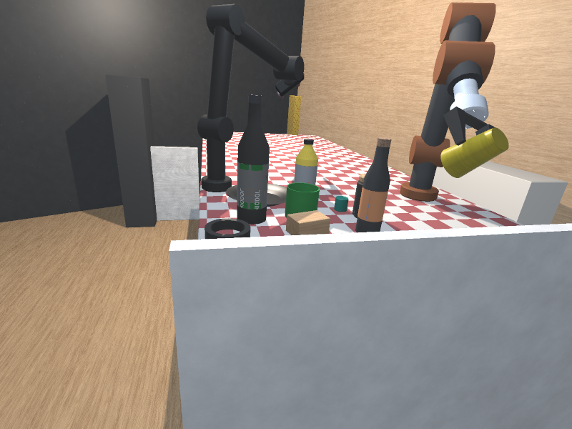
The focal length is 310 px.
distance between the cup at (474, 152) and the bottle at (253, 167): 46.6 cm
the cup at (474, 152) depth: 61.6 cm
the point at (497, 123) ↔ the block at (307, 223) distance: 242.2 cm
depth to the block at (307, 223): 69.0 cm
estimated depth of the bottle at (253, 167): 71.0 cm
range to the point at (512, 144): 231.5 cm
the point at (251, 102) compared to the point at (344, 185), nearer: the point at (251, 102)
camera-to-point at (213, 180) distance: 97.6 cm
